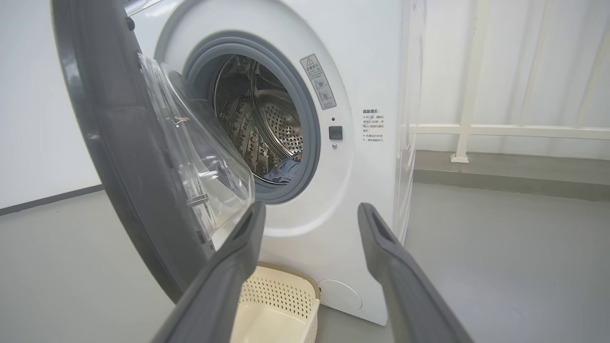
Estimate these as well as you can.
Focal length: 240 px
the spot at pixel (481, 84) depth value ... 998 mm
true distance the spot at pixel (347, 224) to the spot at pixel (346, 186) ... 78 mm
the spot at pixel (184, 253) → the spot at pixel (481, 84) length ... 1298 mm
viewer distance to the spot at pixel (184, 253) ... 204 mm
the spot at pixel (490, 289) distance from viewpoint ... 585 mm
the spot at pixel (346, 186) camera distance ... 398 mm
